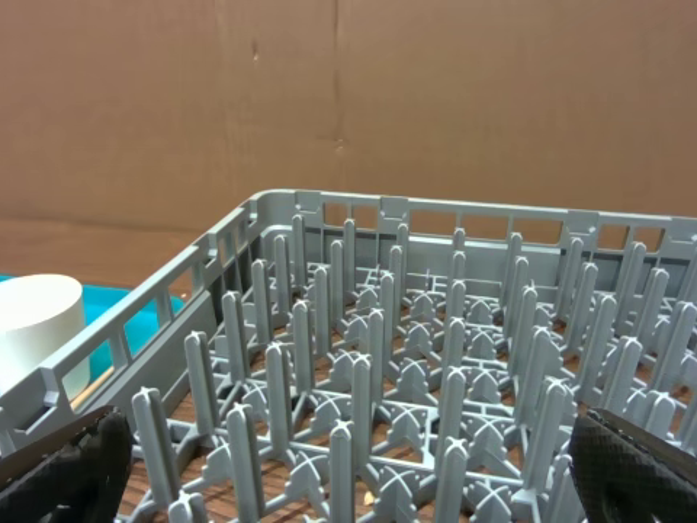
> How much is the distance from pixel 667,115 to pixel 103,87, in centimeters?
68.0 centimeters
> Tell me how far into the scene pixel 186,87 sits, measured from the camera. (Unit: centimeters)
59.6 centimeters
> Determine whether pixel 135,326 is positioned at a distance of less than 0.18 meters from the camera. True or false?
False
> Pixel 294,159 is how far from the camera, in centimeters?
60.4 centimeters
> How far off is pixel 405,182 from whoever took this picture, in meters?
0.586 meters
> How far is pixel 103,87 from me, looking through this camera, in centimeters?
62.0 centimeters
